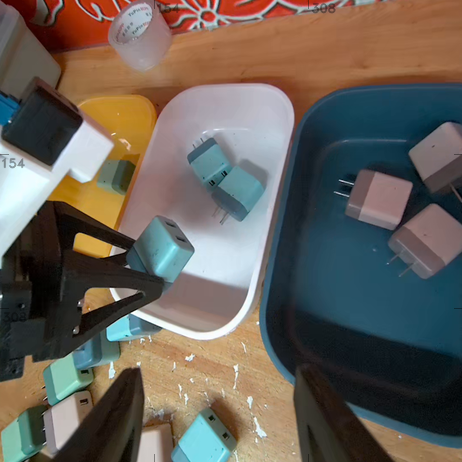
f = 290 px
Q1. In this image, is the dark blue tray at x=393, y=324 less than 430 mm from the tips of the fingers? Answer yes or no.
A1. Yes

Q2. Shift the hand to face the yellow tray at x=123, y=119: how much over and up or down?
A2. 144 mm to the left and 20 mm up, roughly.

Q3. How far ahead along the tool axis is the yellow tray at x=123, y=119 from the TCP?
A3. It's 379 mm.

